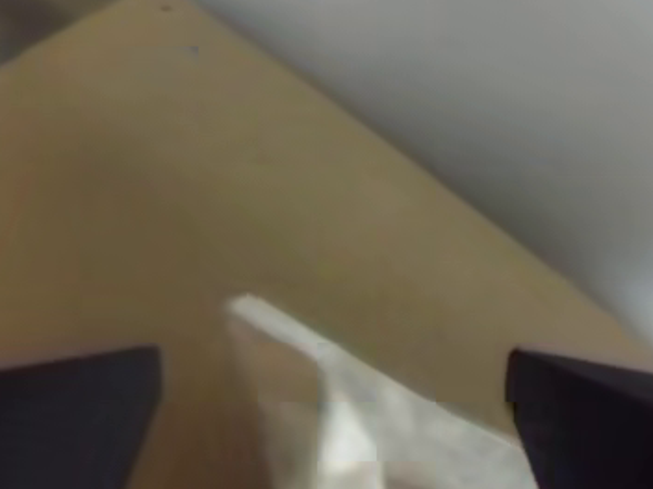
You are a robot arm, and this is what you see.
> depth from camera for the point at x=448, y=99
53.4 centimeters
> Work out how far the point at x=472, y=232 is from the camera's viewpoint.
43.2 centimeters
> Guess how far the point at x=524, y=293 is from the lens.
42.1 centimeters
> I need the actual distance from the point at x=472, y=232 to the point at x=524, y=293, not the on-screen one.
5.5 centimeters
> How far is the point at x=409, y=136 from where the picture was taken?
56.5 centimeters
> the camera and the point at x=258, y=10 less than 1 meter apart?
Yes
